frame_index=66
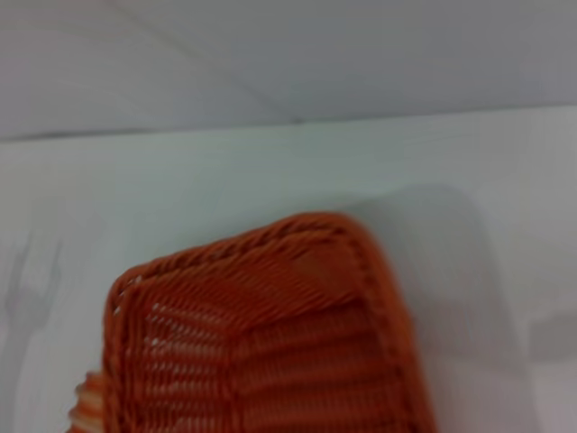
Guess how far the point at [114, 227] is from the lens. It's about 51.3 cm away.
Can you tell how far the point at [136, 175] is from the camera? It's about 51.3 cm away.
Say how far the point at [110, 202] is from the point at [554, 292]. That's roughly 39.1 cm.
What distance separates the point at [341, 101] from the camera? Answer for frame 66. Around 38.3 cm.
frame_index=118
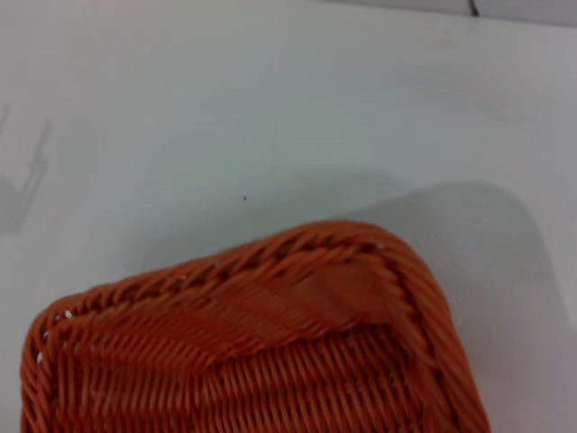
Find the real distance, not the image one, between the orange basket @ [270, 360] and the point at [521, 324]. Looks like 12.2 cm.
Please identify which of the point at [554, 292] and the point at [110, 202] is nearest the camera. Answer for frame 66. It's the point at [554, 292].
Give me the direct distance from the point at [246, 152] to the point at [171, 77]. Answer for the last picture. That's roughly 9.0 cm.
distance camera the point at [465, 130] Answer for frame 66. Looks like 35.8 cm.
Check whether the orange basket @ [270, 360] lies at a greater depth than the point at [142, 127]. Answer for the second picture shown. no
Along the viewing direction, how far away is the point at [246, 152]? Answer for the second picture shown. The camera is 33.1 cm from the point at [246, 152].
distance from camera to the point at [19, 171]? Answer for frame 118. The depth is 43.6 cm.
